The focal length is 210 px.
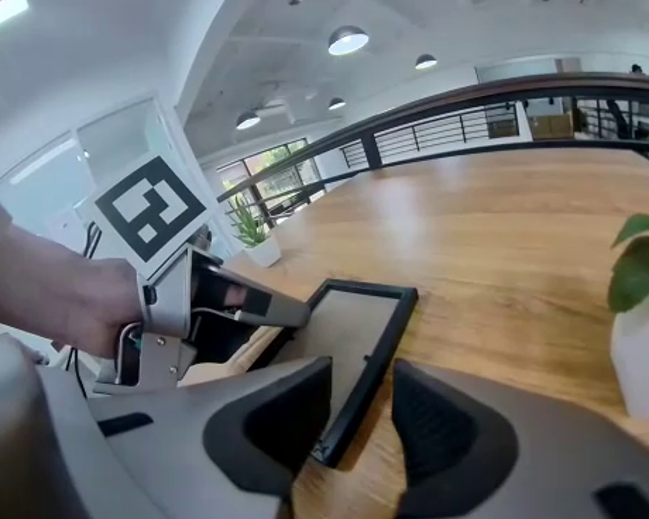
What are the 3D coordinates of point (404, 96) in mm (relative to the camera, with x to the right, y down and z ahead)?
(1863, -4133, 4309)

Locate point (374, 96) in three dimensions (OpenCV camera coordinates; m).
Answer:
(1.205, -4.409, 4.783)

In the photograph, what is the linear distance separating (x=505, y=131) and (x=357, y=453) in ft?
19.83

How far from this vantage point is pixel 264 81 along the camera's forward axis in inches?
141.95

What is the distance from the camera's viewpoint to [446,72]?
342.0cm

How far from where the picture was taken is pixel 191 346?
14.2 centimetres

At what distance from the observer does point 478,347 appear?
4.67 inches

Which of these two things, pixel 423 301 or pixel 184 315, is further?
pixel 423 301

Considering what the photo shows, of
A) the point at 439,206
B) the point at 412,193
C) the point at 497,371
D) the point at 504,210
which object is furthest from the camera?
the point at 412,193

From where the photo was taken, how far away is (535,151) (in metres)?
0.38

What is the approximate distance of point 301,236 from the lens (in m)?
0.47

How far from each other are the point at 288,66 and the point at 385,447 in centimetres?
527.0

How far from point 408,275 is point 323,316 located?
0.10 m

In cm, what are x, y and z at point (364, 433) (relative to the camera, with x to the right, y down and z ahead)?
(2.1, 10.9, 10.9)

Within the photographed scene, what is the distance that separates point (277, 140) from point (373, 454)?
5.93 metres

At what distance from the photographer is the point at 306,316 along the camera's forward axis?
7.75 inches

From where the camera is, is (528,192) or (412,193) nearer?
(528,192)

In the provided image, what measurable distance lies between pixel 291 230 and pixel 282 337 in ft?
1.21

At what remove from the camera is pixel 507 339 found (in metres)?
0.11

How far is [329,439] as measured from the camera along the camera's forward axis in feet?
0.35

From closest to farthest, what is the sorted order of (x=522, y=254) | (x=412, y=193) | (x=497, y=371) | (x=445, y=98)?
(x=497, y=371), (x=522, y=254), (x=412, y=193), (x=445, y=98)

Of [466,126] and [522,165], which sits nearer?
[522,165]
